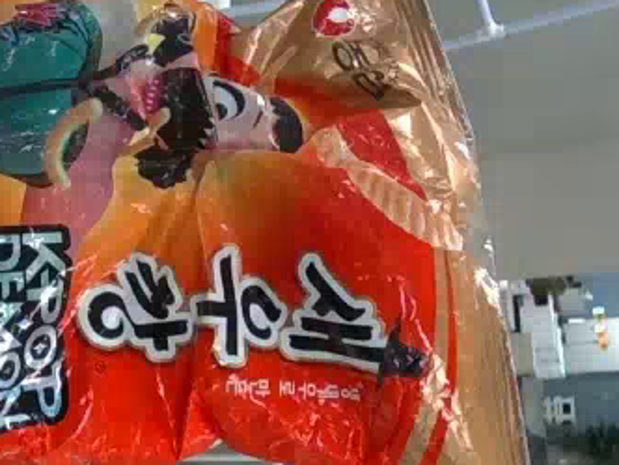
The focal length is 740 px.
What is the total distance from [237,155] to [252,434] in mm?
57

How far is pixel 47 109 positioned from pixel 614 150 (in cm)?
133.7

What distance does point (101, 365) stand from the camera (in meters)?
0.145

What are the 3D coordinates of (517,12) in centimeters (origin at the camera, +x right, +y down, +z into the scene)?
(38.5, -41.0, 144.0)

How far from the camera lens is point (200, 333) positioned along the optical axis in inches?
5.74

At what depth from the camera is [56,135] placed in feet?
0.500

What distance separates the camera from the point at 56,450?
0.466 ft

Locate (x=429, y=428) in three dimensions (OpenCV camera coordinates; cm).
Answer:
(2.3, 3.8, 14.3)

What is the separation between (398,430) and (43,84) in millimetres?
101

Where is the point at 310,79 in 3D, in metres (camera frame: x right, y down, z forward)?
(0.000, -0.034, 0.167)

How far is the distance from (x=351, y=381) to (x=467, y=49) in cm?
137.4

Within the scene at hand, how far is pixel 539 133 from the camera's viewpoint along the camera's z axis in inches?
52.54

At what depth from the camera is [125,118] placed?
0.153 m

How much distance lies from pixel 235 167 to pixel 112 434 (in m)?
0.060

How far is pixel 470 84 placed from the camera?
55.65 inches

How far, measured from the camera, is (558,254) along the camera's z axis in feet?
6.004

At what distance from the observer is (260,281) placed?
149mm

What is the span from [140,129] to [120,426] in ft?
0.201
